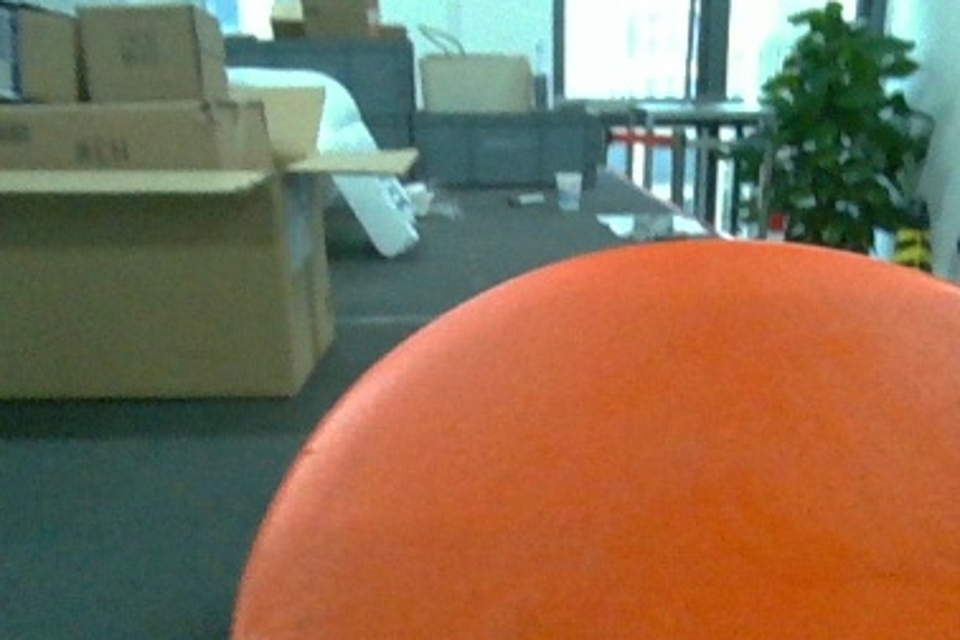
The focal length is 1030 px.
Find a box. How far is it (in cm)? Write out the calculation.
Location: (146, 54)
Opposite edges: (153, 6), (153, 100)
Span in the image = 100 - 6 = 94 px
Actual span ≈ 9.2 cm
Distance from the camera = focal length · actual span / span in the image = 1030 · 9.2 / 94 = 100.8 cm
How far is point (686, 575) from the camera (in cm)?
6.5
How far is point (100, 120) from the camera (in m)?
1.05
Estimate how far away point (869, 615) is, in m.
0.06
